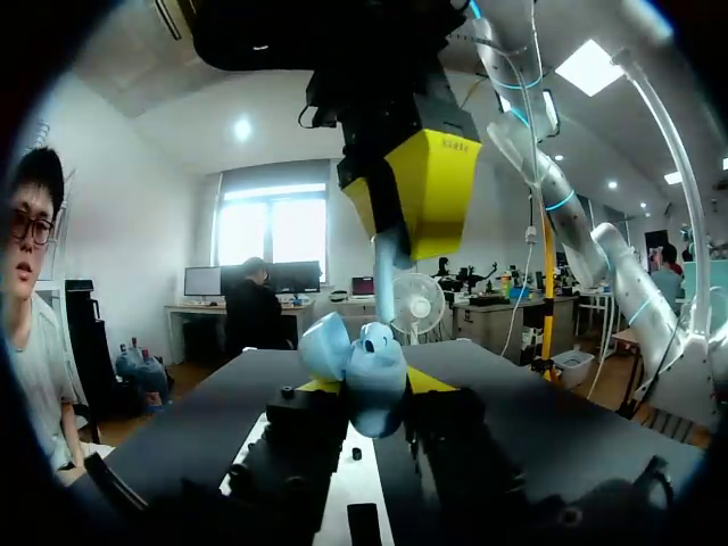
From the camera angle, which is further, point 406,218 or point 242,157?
point 242,157

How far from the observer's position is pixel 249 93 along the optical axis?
140.9 centimetres

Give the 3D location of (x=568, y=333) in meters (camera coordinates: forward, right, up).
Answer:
(1.544, 1.688, -0.484)

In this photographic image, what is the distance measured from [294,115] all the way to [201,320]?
2555mm

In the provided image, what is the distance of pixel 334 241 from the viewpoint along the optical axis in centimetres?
277.5

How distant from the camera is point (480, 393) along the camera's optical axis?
34.6 centimetres

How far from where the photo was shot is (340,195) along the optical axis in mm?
2778

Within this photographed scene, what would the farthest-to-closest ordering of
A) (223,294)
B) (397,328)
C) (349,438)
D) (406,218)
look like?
(223,294) → (397,328) → (349,438) → (406,218)

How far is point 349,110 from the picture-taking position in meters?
0.10

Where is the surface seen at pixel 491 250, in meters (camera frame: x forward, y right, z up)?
(2.877, 1.544, 0.363)

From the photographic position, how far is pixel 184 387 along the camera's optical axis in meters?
1.50

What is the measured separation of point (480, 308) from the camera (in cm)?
140.0

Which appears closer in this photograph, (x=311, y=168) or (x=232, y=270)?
(x=232, y=270)

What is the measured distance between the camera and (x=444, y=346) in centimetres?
65.0

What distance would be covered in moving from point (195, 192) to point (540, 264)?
4978 mm

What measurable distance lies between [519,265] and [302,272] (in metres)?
2.79

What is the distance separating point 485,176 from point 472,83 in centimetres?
159.6
